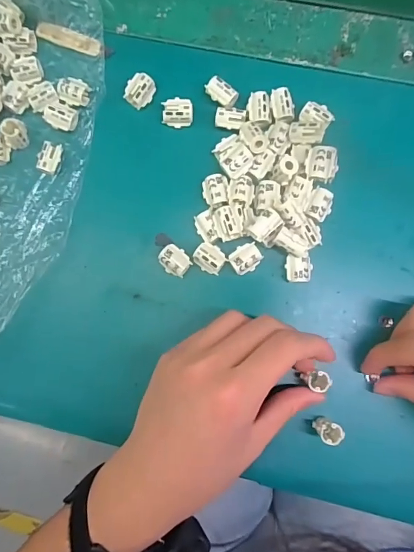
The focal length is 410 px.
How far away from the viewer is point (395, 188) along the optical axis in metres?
0.309

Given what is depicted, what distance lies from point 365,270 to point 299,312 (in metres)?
0.056

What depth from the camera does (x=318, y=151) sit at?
11.20 inches

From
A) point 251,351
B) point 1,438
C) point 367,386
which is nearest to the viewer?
point 251,351

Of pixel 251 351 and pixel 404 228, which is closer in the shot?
pixel 251 351

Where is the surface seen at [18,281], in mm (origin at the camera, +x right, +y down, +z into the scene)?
(-138, 4, 297)

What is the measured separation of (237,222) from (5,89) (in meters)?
0.200

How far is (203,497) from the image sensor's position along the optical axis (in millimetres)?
261

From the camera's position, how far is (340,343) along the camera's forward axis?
0.983 feet

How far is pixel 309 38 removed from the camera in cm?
31.5

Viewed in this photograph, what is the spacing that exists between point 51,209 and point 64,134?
5.8 centimetres

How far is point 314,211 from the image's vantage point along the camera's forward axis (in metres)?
0.295

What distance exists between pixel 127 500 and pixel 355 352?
7.33 inches

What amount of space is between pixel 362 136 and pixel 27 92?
0.252 metres

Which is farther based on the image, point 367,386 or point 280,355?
point 367,386

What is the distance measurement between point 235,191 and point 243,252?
44 mm

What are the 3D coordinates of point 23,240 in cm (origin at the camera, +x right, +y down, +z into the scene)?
(-14.0, -2.7, 30.9)

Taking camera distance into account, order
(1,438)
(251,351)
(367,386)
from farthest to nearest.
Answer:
(1,438) > (367,386) > (251,351)

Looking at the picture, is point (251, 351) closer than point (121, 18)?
Yes

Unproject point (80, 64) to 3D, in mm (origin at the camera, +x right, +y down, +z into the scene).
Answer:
(-99, -165, 320)

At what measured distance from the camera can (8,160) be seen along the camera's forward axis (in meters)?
0.313

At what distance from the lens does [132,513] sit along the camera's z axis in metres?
0.264

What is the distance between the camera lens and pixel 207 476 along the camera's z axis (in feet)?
0.855
